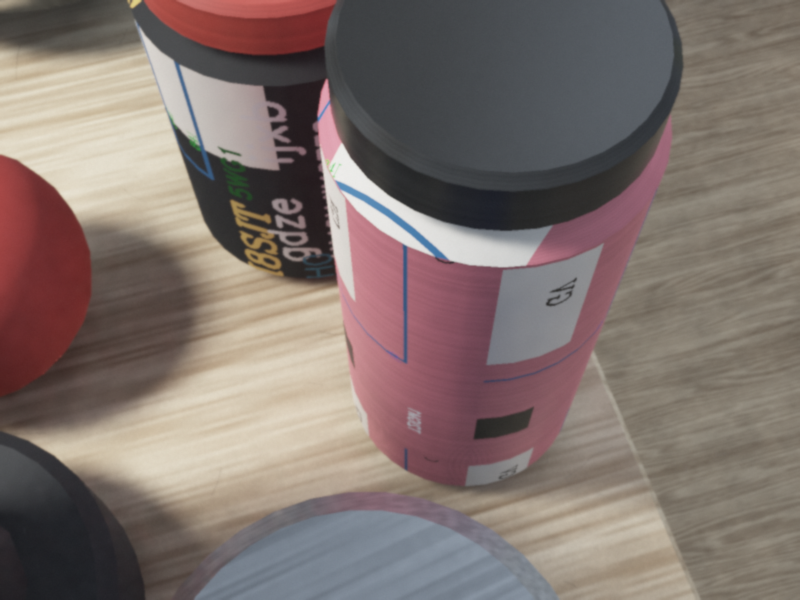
[INFO] Distance (the jar located at (486, 210), the spot at (575, 320)) (inches): 1.8
[INFO] Distance (the spot at (351, 59), the spot at (554, 568)) (inches): 6.3
[INFO] Distance (the spot at (603, 105), the spot at (666, 179)) (inches): 45.1
[INFO] Distance (the spot at (5, 456), the spot at (440, 355)) (inches): 4.6
[INFO] depth to the spot at (575, 320) (inches): 7.3
[INFO] distance from camera to the jar located at (486, 210) (inches): 5.8
